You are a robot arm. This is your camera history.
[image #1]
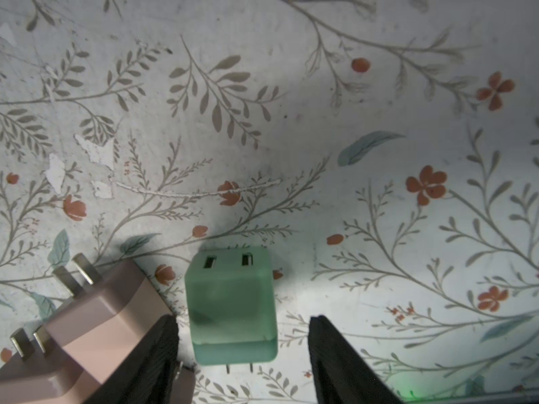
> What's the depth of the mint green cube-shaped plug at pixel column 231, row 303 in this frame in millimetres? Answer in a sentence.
The photo places the mint green cube-shaped plug at pixel column 231, row 303 at a depth of 99 millimeters.
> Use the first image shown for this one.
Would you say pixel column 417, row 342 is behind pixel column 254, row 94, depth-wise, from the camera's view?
yes
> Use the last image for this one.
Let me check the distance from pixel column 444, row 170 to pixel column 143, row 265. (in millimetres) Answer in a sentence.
Measured in 3D, the distance from pixel column 444, row 170 to pixel column 143, row 265 is 165 millimeters.
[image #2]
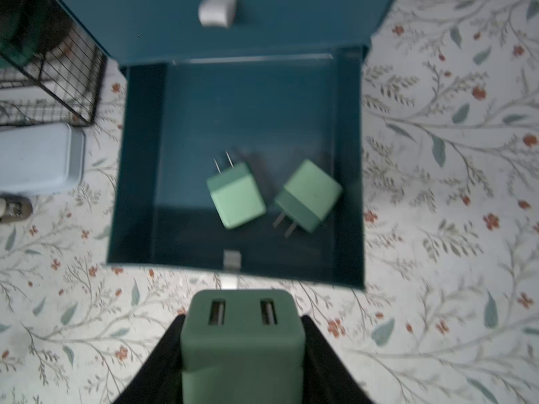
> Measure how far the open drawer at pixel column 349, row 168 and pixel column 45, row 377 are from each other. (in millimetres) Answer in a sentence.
The real-world distance between the open drawer at pixel column 349, row 168 and pixel column 45, row 377 is approximately 421 millimeters.
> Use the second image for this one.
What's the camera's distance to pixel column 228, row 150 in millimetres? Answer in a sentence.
The z-distance from the camera to pixel column 228, row 150 is 221 millimeters.
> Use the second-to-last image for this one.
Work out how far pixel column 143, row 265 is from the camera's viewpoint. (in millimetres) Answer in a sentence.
The distance between the lens and pixel column 143, row 265 is 122 millimeters.
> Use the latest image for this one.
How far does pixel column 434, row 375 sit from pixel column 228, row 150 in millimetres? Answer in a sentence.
The segment joining pixel column 228, row 150 and pixel column 434, row 375 has a length of 306 millimeters.
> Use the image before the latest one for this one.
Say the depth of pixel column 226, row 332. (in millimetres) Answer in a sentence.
From where the picture was taken, pixel column 226, row 332 is about 101 millimeters away.
